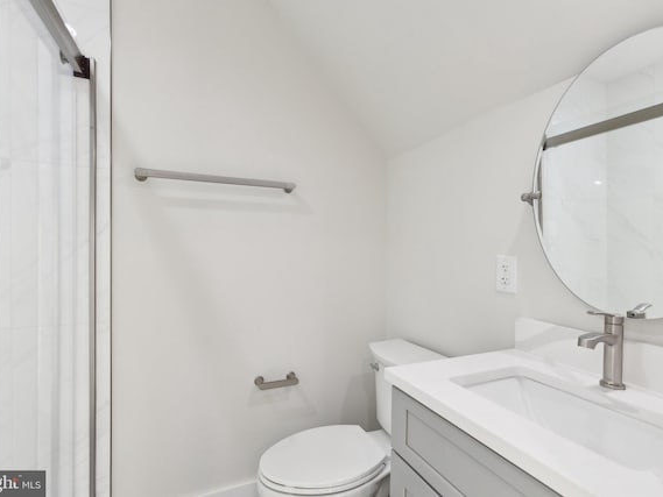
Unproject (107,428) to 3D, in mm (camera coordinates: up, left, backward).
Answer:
(-673, 833, -1380)

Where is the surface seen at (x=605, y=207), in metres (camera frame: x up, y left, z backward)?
(0.10, -0.67, -0.89)

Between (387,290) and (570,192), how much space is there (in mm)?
1040

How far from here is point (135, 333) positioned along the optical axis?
1424 millimetres

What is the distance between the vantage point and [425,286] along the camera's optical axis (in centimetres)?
157

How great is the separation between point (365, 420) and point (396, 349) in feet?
1.79

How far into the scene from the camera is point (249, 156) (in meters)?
1.61

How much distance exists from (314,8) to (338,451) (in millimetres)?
1710

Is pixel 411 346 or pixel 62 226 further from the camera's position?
pixel 411 346

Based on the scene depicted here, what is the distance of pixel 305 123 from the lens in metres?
1.71

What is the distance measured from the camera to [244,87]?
62.9 inches

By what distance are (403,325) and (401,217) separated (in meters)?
0.52

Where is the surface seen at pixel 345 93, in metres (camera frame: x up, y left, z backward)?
(0.73, -0.07, -1.72)

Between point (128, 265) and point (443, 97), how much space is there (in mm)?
1340

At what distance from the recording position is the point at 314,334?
1722 mm

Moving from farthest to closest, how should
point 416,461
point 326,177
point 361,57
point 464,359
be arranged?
point 326,177, point 361,57, point 464,359, point 416,461

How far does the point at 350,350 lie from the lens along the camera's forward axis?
1805 mm

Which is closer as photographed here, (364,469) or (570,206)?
(570,206)

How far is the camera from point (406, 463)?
2.91 ft

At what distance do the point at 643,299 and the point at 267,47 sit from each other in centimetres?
164

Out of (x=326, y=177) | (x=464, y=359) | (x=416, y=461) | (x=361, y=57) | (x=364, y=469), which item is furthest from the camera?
(x=326, y=177)

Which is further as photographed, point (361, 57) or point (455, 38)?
point (361, 57)

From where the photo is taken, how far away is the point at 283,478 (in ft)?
3.89
